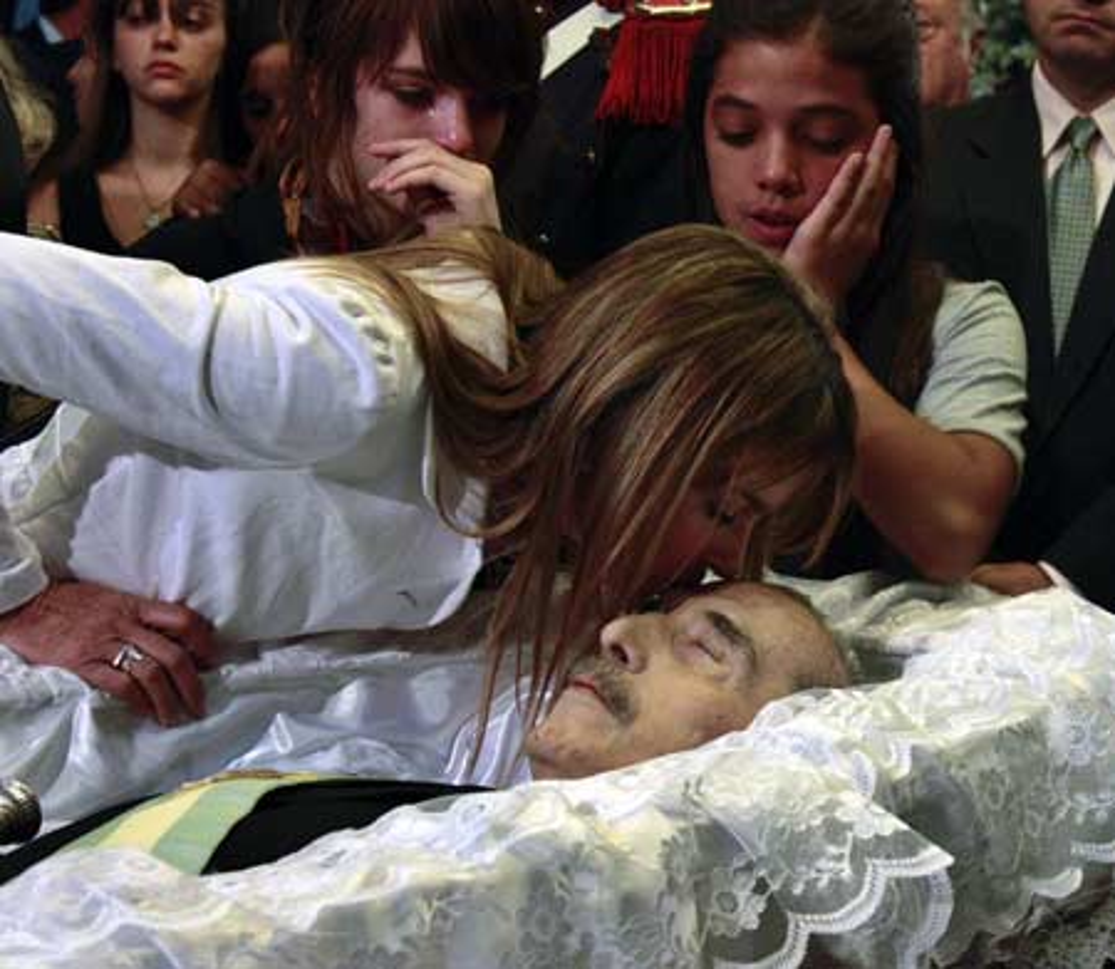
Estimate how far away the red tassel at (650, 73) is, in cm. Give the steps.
Endpoints: (664, 11), (638, 124)
True size ≈ 12.8 cm
Size in pixels = √((664 − 638)² + (124 − 11)²) = 116 px
Focal length ≈ 2380 px
Distance from the camera = focal length × true size / size in pixels = 2380 × 12.8 / 116 = 262.6 cm
